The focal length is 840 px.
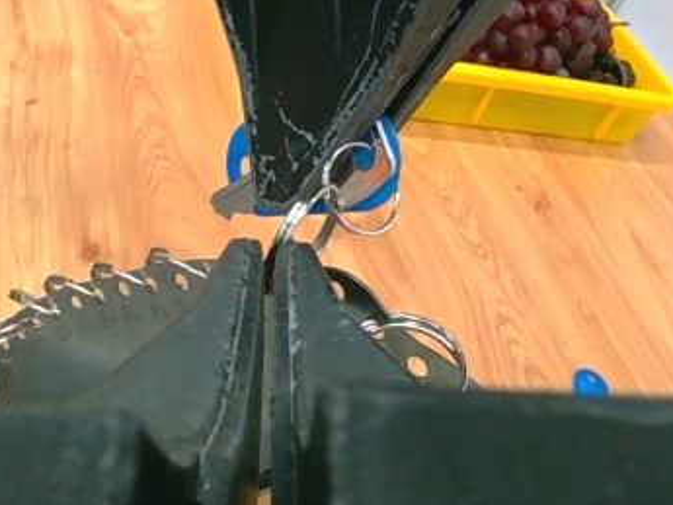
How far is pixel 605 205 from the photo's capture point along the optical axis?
2.243 feet

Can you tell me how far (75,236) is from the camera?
0.470 meters

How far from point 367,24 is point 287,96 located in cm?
2.4

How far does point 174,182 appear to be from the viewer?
20.78 inches

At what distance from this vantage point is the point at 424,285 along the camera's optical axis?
54.5 centimetres

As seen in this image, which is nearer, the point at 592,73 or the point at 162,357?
the point at 162,357

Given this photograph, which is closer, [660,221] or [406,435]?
[406,435]

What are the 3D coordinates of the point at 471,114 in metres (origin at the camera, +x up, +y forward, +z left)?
(0.112, 0.673, -0.106)

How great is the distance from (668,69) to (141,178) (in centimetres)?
61.7

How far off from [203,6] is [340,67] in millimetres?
566

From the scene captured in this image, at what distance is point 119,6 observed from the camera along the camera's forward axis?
0.637 m

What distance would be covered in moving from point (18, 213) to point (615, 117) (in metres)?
0.492

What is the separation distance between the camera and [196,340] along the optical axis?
9.9 cm

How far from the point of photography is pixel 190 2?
2.214 feet

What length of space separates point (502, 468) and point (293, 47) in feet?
0.436

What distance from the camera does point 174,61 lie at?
61.4 cm

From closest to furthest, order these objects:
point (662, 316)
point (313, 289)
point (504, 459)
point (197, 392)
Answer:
point (504, 459) → point (197, 392) → point (313, 289) → point (662, 316)

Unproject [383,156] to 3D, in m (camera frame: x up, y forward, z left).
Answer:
(0.019, 0.161, -0.009)

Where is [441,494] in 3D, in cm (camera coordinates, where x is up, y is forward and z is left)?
(-0.9, 3.4, -0.4)

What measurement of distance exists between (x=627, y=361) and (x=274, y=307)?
49.6 centimetres

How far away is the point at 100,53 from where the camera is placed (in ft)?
1.927

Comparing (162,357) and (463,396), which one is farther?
(162,357)

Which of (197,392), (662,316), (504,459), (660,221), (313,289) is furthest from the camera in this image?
(660,221)
